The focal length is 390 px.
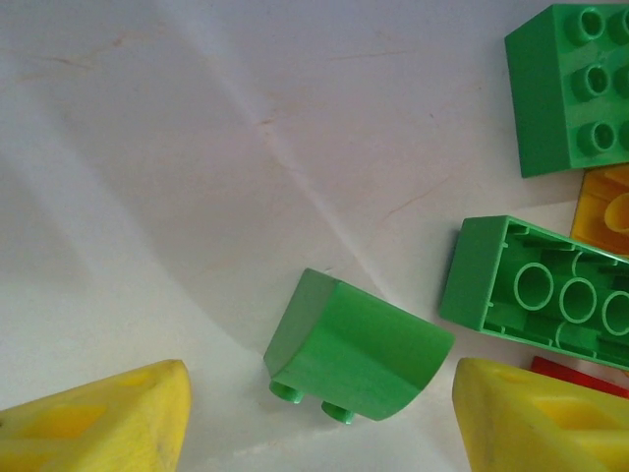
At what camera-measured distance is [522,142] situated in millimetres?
127

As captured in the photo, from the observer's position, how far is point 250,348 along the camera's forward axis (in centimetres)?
10.7

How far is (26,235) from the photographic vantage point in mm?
94

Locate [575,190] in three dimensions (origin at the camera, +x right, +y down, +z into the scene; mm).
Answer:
(92, -16, 135)

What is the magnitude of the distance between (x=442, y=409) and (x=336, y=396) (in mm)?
48

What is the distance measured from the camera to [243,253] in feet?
0.350

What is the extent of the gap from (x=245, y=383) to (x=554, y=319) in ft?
0.296

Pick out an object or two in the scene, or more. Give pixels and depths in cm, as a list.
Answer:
- curved green brick (353, 343): 8.5 cm

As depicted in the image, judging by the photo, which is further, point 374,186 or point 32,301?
point 374,186

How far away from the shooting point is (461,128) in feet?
0.406

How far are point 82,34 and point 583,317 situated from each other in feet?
0.508

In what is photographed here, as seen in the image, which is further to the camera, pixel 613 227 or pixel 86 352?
pixel 613 227

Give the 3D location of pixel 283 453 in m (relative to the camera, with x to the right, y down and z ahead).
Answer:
(-0.009, 0.062, 0.109)

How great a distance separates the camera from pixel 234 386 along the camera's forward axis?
0.348 feet

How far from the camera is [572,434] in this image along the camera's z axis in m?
0.059

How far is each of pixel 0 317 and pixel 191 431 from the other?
0.180 feet

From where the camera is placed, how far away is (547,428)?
60mm

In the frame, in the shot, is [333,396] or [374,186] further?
[374,186]
